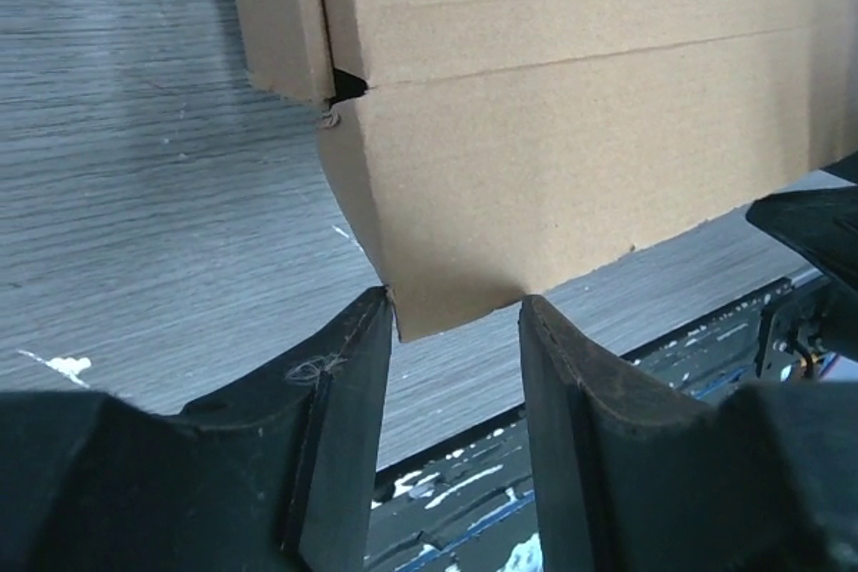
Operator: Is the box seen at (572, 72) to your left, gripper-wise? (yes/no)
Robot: No
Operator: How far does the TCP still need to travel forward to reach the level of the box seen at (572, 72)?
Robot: 42 millimeters along the approach axis.
